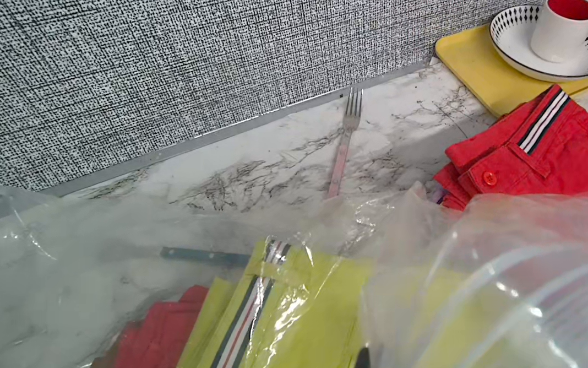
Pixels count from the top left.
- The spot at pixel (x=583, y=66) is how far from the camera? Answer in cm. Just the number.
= 52.6
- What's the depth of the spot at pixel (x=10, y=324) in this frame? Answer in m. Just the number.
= 0.443
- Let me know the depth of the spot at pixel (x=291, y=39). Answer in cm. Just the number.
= 53.5
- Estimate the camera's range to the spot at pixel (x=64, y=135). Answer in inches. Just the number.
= 20.9
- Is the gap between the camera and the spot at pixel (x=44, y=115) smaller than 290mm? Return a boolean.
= False
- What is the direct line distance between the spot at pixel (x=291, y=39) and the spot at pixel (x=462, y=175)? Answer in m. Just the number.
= 0.316
